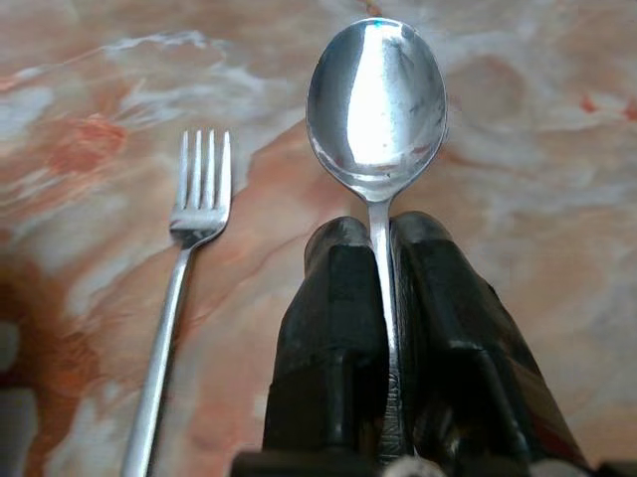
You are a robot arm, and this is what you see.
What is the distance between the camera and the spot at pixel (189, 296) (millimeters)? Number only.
149
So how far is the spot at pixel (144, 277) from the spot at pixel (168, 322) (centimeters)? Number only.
2.6
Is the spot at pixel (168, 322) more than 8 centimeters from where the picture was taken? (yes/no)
yes
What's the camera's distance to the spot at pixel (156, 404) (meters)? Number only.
0.123
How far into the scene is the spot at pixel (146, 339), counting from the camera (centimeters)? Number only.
13.9
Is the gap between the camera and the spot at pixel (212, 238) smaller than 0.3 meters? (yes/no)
yes
